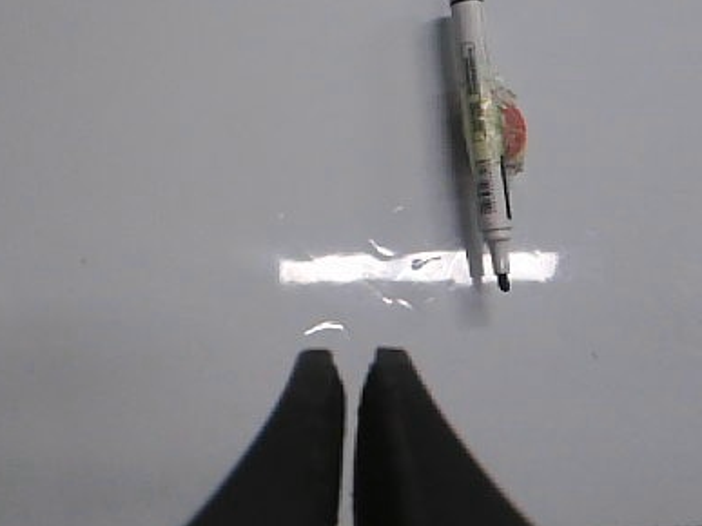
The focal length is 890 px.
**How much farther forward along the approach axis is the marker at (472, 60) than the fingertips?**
287 mm.

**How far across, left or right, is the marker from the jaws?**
56 mm to the right.

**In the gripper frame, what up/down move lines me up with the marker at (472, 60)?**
25 mm down.

